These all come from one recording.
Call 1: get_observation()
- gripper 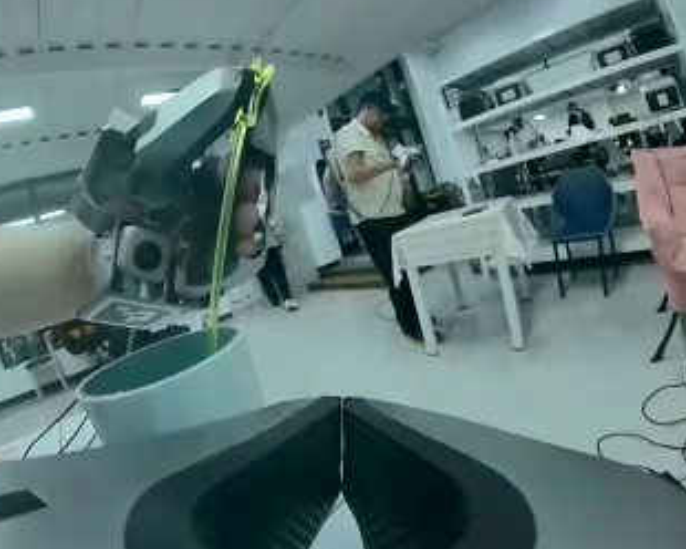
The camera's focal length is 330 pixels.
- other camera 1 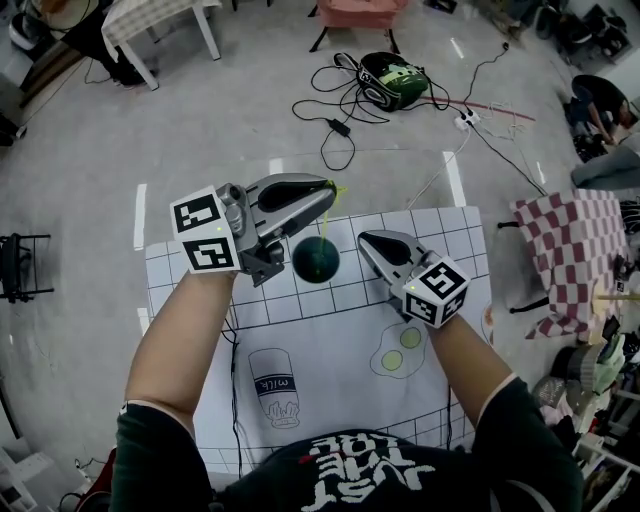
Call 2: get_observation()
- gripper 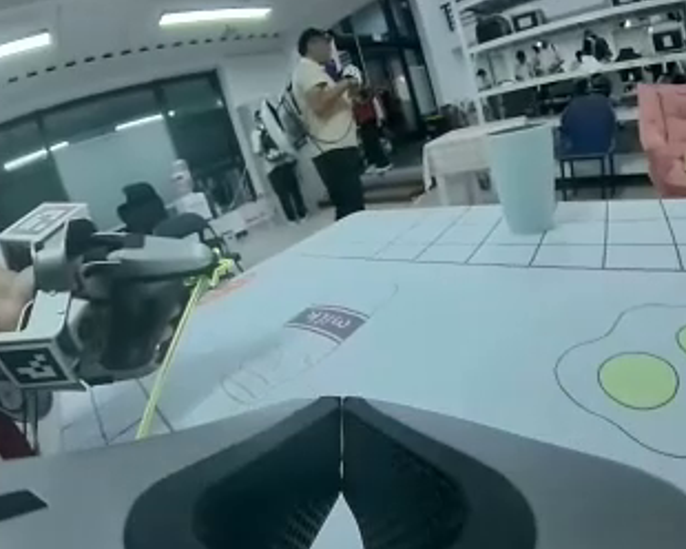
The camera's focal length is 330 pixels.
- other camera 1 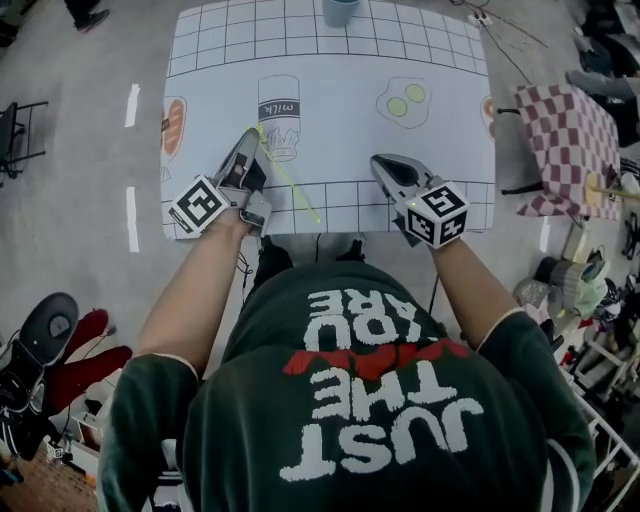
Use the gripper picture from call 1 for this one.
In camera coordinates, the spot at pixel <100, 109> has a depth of 10.2 ft.
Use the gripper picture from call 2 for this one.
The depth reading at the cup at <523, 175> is 1.1 ft.
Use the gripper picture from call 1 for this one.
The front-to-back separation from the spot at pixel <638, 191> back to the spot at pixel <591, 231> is 2.1 ft.
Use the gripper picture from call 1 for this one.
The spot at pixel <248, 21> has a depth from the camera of 8.2 ft.
